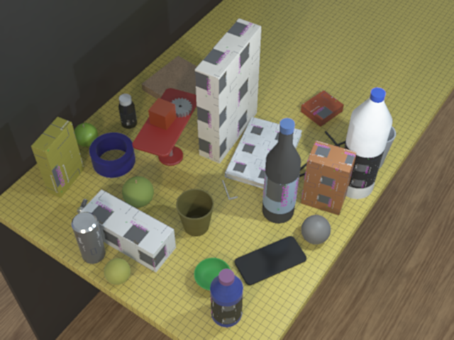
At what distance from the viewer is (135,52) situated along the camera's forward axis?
188.5 centimetres

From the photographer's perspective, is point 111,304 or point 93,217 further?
point 111,304

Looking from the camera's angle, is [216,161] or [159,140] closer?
[159,140]

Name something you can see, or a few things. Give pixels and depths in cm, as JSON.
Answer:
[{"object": "bottle", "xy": [367, 142], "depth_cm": 139.8}, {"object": "gear", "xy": [182, 107], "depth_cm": 154.3}]

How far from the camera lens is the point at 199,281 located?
1404 millimetres

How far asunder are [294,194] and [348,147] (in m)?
0.16

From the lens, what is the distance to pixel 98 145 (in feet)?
5.28

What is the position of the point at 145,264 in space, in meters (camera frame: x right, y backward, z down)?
(-0.181, -1.433, 0.209)

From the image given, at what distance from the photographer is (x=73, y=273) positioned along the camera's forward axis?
7.132 ft

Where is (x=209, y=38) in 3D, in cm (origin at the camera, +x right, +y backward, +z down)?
(-5.1, -192.4, -38.9)

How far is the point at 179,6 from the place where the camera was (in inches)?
77.67

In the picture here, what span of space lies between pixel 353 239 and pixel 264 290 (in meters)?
1.22

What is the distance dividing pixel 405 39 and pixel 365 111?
2.166 ft

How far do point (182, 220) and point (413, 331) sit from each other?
1238mm

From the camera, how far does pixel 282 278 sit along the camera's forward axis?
1.42 metres

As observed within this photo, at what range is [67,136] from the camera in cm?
148.5

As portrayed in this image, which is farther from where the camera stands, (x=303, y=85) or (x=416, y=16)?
(x=416, y=16)

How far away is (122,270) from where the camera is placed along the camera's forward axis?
1.38 m
